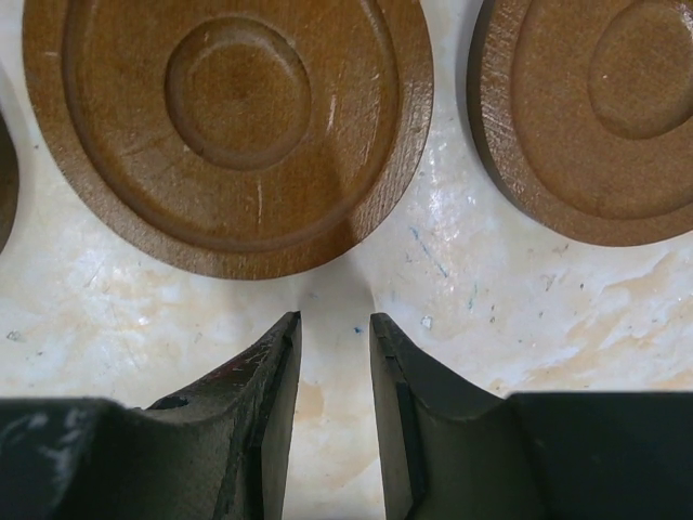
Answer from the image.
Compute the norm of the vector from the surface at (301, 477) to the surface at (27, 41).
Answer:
I get 0.179 metres.
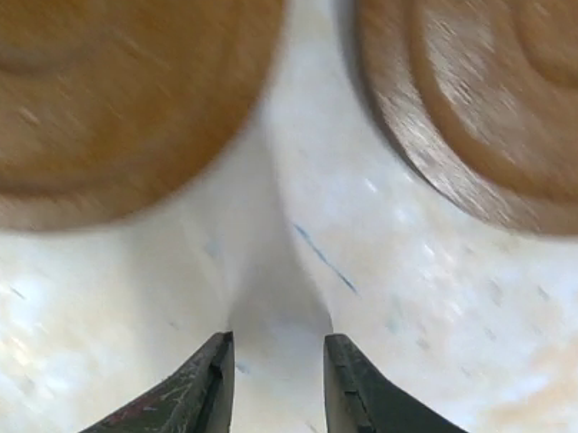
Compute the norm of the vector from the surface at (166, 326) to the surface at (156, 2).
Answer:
I get 0.079 metres.
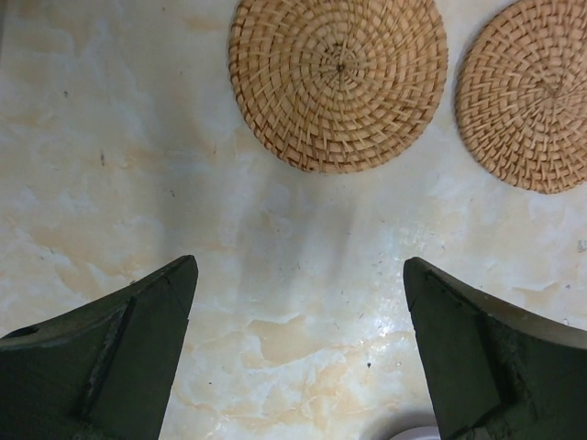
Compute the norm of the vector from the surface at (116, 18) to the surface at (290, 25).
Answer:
I get 0.082 metres.
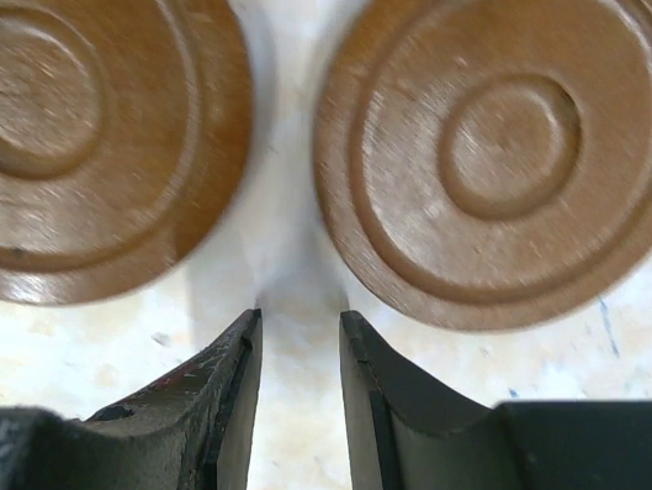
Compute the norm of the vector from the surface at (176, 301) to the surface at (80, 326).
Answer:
I get 0.031 metres.
